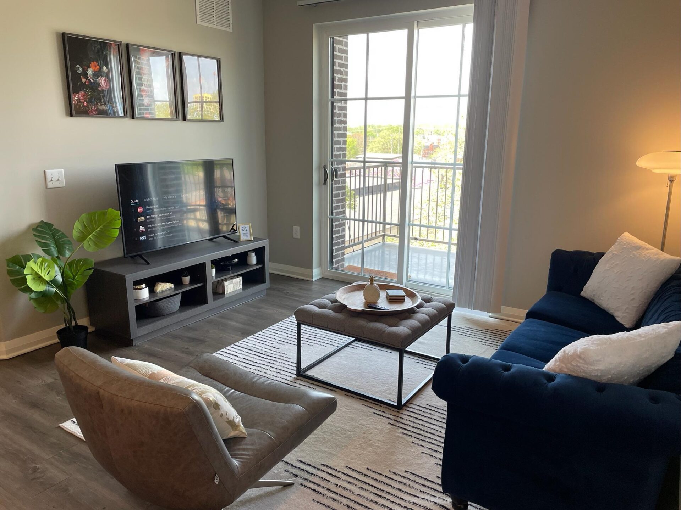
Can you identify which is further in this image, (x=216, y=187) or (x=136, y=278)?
(x=216, y=187)

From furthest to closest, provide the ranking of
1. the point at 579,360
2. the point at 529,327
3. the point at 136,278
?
1. the point at 136,278
2. the point at 529,327
3. the point at 579,360

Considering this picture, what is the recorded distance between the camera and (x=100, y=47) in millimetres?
3387

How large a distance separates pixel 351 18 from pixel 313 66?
1.77 feet

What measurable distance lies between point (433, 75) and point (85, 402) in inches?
141

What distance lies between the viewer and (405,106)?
13.9 feet

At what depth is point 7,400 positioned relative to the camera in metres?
2.67

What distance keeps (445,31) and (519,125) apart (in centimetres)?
103

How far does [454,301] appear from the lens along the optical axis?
4.12 metres

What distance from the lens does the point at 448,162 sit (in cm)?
412

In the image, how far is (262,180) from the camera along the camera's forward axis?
198 inches

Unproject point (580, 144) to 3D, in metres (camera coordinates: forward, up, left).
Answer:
(3.44, 0.77, -1.67)

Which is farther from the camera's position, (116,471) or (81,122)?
(81,122)

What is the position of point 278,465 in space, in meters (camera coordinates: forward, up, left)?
(2.19, -0.93, 0.28)

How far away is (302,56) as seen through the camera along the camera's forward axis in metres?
4.58

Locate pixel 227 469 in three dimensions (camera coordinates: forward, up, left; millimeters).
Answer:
(1495, -651, 343)

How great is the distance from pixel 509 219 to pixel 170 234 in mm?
2586

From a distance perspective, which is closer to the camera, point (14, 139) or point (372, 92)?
point (14, 139)

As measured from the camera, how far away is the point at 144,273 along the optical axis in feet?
10.9

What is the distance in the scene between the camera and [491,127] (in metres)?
3.65

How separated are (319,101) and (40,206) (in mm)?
2563

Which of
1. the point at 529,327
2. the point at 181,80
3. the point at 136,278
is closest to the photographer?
the point at 529,327

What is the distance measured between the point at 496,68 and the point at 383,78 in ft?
3.59
